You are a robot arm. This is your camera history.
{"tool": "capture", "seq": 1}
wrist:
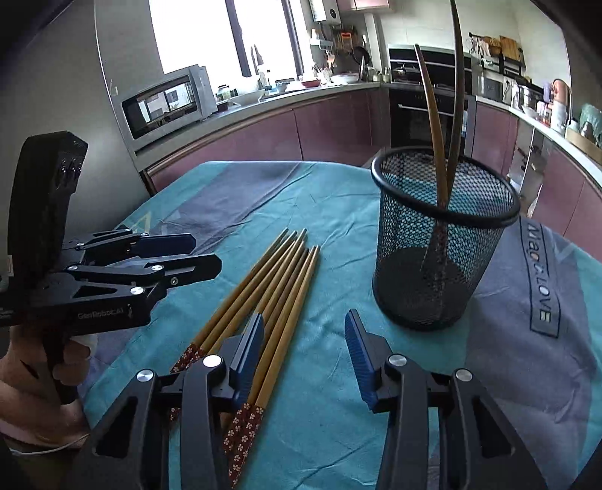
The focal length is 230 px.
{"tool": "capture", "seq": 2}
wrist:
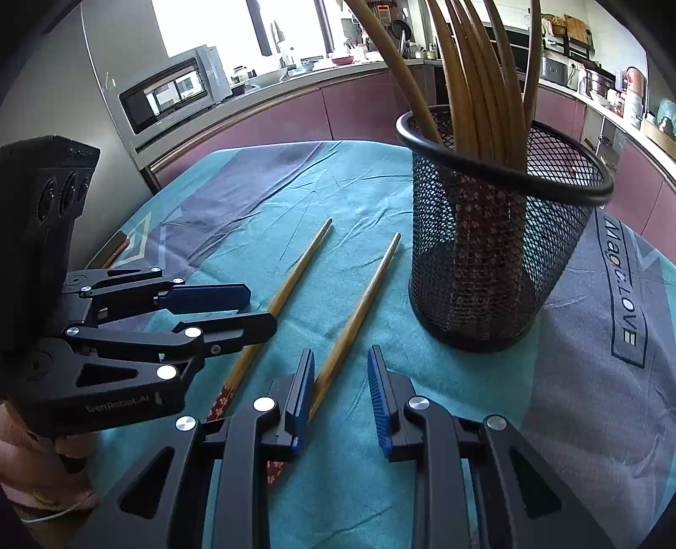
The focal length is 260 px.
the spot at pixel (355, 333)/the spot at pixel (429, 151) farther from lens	The spot at pixel (355, 333)
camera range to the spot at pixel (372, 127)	121.9cm
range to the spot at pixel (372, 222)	19.3cm
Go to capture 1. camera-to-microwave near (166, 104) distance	59.6cm
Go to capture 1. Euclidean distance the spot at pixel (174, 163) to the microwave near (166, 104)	30.6cm
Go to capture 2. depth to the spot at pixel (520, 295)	8.3cm
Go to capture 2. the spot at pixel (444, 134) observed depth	9.5cm
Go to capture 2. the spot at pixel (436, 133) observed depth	8.6cm
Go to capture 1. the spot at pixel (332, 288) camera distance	18.1cm
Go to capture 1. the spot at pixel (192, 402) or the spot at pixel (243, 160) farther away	The spot at pixel (243, 160)
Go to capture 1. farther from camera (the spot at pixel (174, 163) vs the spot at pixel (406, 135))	The spot at pixel (406, 135)
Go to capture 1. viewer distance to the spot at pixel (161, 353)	15.7cm
